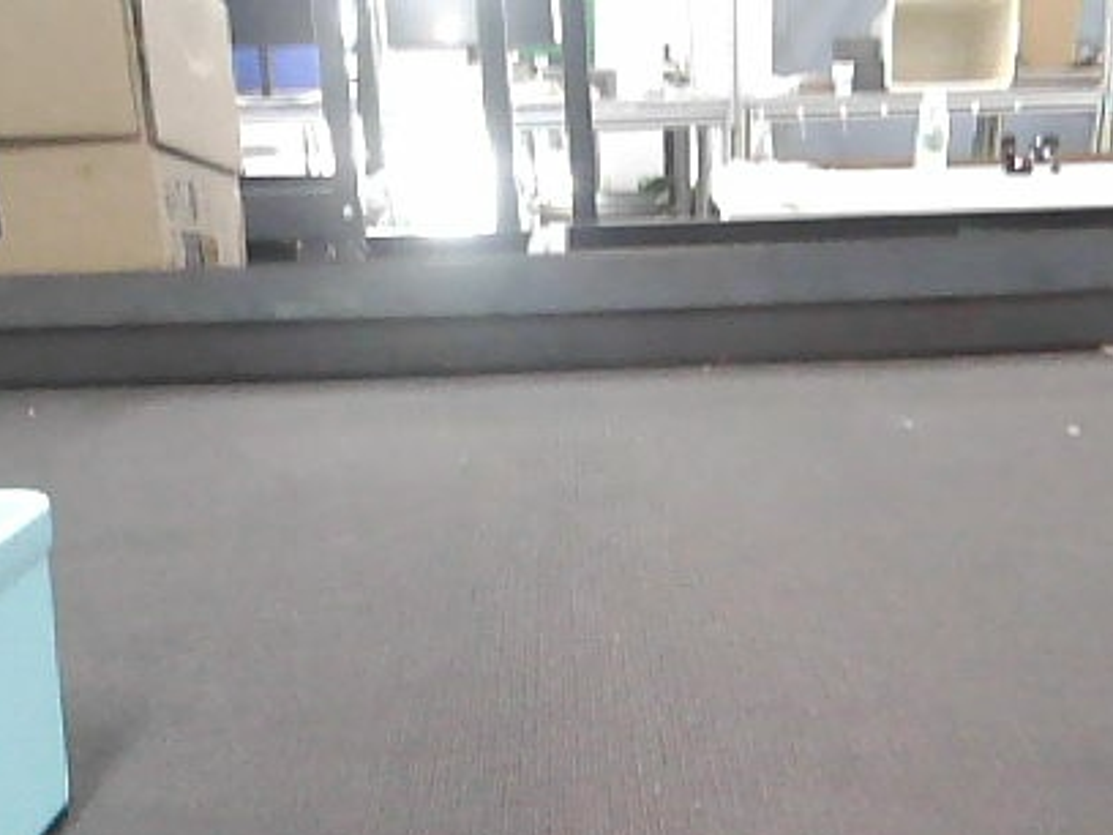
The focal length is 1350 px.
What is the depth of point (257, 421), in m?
0.858
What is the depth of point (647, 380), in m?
0.927
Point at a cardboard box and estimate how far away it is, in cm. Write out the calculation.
Pixel: (105, 206)
Edges: (5, 145), (10, 273)
Span in the image = sqrt((10 - 5)^2 + (273 - 145)^2) = 128 px
Physical span: about 8.7 cm
Distance = focal length * physical span / span in the image = 1350 * 8.7 / 128 = 91.8 cm
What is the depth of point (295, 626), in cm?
54.2
